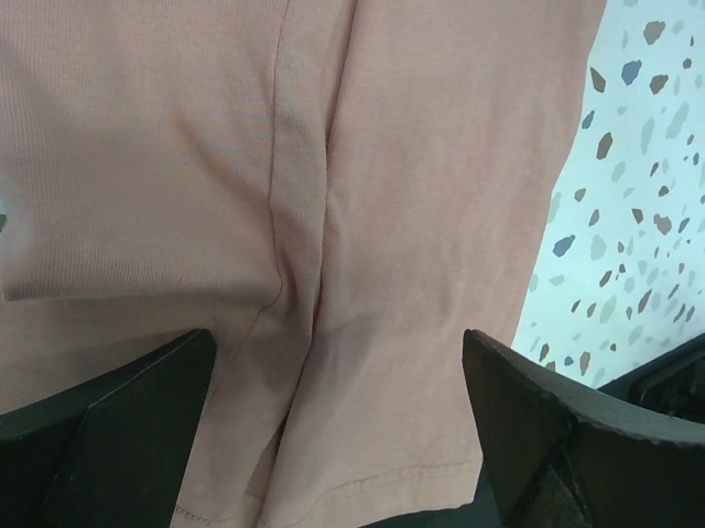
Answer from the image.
Q1. distance camera the spot at pixel (347,161)
Answer in a sentence.
A1. The spot at pixel (347,161) sits about 6.3 inches away.

Q2. distance camera the spot at pixel (638,265)
Answer in a sentence.
A2. The spot at pixel (638,265) sits about 11.9 inches away.

Q3. distance camera the spot at pixel (629,51)
Answer in a sentence.
A3. The spot at pixel (629,51) sits about 9.1 inches away.

Q4. distance camera the spot at pixel (130,277)
Answer in a sentence.
A4. The spot at pixel (130,277) sits about 4.8 inches away.

Q5. distance camera the spot at pixel (479,289)
Answer in a sentence.
A5. The spot at pixel (479,289) sits about 8.5 inches away.

Q6. distance camera the spot at pixel (539,62)
Answer in a sentence.
A6. The spot at pixel (539,62) sits about 7.7 inches away.

Q7. Distance from the spot at pixel (629,51) to the spot at pixel (479,289)? Tell me briefly.
A7. ~6.2 inches

